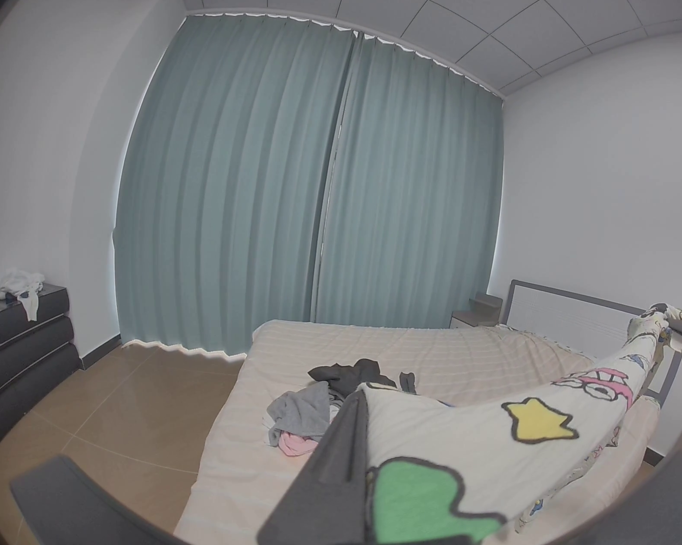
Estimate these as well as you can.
[request] Out of the point at [526, 132] and the point at [207, 411], which is closer in?
[reply] the point at [207, 411]
[request] Need to know if the point at [222, 116] is further from the camera than the point at [495, 281].
[reply] no
[request] Could you estimate how far the point at [350, 79] is from the camera?
[reply] 1.45 m
